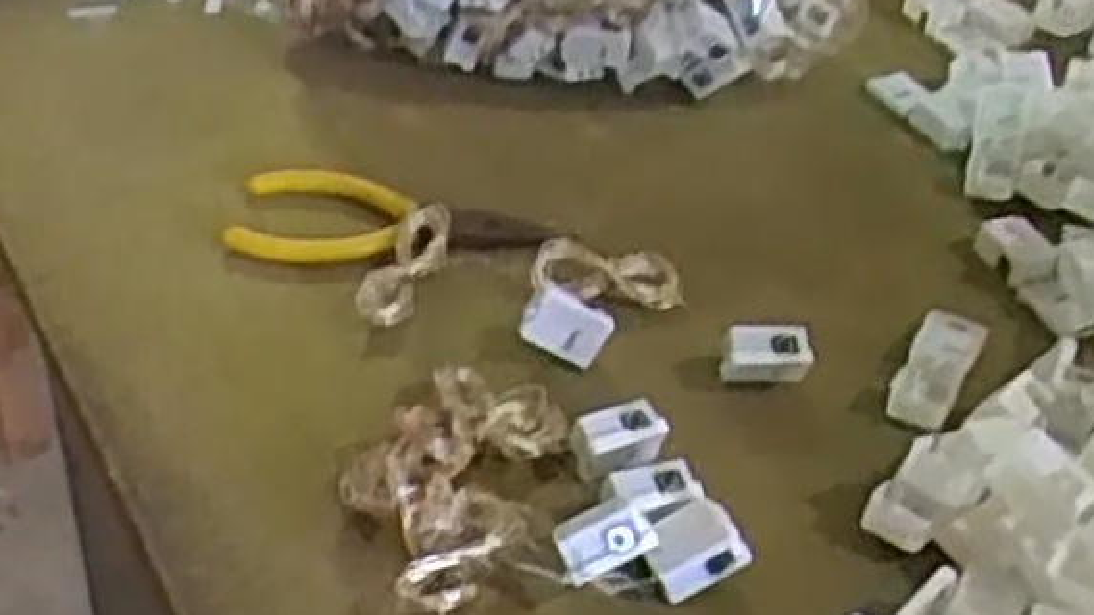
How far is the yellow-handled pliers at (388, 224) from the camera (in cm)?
54.9
